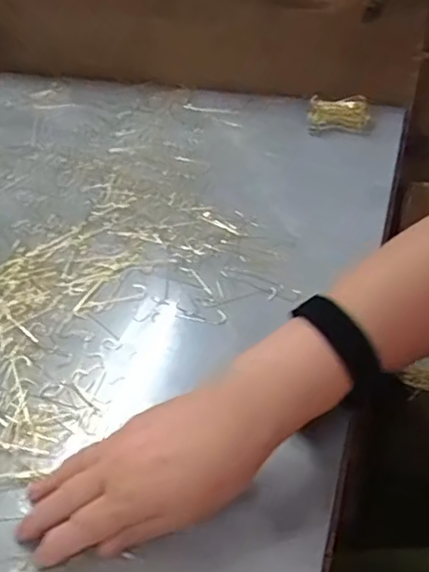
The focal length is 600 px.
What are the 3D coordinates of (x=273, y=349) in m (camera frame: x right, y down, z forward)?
(0.034, 0.037, 0.349)

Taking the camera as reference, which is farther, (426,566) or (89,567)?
(426,566)

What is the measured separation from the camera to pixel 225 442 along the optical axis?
1.112ft

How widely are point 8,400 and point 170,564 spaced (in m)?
0.18

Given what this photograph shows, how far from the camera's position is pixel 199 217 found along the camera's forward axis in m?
0.62

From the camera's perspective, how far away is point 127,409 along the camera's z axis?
0.45 metres

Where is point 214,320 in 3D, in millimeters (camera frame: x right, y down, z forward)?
(0, 29, 514)

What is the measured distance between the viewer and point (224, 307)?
52.1cm

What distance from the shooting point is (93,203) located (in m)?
0.66

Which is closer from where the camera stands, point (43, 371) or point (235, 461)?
point (235, 461)

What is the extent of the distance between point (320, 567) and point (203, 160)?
476 mm

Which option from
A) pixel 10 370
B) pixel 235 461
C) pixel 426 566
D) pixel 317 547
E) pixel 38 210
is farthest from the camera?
pixel 38 210

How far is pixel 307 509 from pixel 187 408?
0.11m

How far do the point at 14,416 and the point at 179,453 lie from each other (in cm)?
17.0

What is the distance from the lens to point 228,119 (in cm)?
79.0

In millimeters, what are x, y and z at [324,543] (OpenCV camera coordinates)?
(69, 161, 375)

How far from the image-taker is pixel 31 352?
0.50 meters

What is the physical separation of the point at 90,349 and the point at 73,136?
375mm

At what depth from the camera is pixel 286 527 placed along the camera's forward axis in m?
0.38

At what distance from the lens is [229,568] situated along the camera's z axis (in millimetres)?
367

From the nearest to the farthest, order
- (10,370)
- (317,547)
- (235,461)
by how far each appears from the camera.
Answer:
1. (235,461)
2. (317,547)
3. (10,370)

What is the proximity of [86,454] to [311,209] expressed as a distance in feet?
1.17
